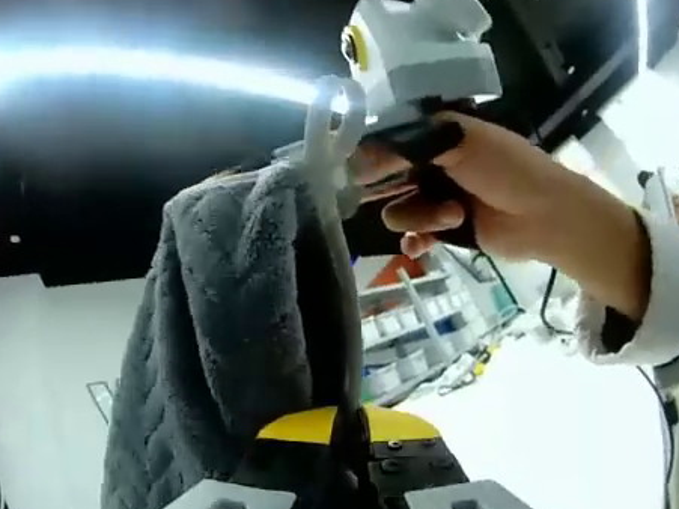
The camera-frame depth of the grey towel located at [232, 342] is 9 cm.
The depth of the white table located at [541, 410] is 42 cm.
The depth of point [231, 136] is 222 cm.
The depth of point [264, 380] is 10 cm.
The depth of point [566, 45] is 256 cm.
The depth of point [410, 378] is 325 cm.
